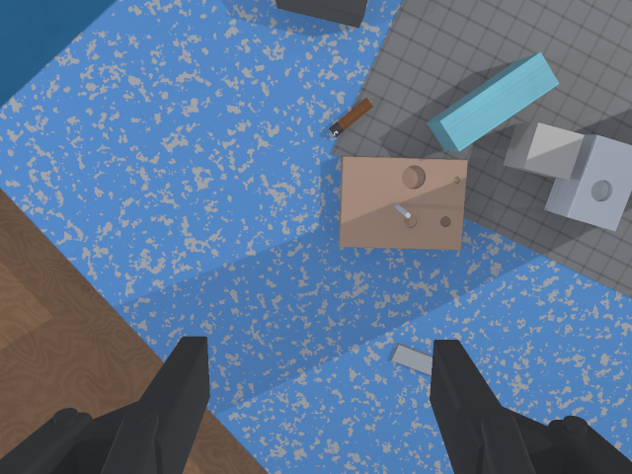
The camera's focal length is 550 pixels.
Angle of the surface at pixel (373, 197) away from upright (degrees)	90
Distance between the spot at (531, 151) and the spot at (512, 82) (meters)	0.06
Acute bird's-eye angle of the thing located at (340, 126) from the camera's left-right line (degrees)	39
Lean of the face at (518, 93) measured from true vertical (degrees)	90
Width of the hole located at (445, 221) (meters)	0.01
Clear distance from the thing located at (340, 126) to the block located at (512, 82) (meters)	0.05
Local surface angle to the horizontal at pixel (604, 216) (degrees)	0
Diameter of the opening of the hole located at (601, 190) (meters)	0.02
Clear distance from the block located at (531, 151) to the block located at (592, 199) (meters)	0.01
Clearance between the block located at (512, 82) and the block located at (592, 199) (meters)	0.06
